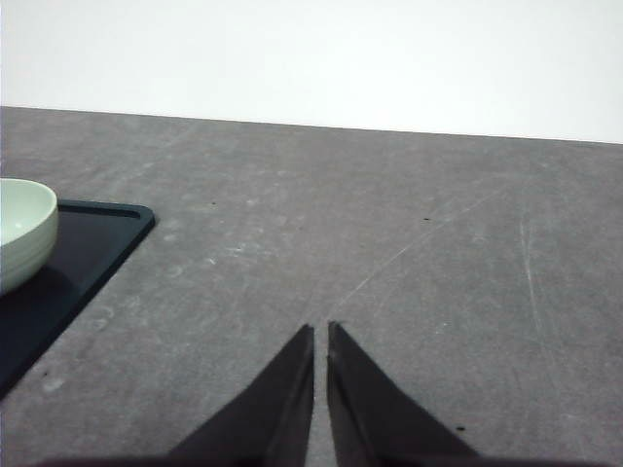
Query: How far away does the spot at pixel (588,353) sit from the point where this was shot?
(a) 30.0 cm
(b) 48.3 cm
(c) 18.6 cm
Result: a
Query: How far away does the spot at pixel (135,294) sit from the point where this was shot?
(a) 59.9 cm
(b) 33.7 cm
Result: b
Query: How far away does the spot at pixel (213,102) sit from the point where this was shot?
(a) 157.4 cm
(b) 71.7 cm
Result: b
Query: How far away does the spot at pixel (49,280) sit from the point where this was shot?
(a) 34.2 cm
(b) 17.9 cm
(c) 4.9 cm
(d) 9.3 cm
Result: a
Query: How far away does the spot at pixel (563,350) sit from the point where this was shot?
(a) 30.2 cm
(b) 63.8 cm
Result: a
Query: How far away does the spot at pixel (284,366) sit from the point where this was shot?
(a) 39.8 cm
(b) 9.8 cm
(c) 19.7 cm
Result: b
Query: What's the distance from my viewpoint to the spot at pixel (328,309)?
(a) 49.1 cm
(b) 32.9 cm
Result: b
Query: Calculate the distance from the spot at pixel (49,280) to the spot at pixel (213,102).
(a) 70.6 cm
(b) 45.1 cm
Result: b
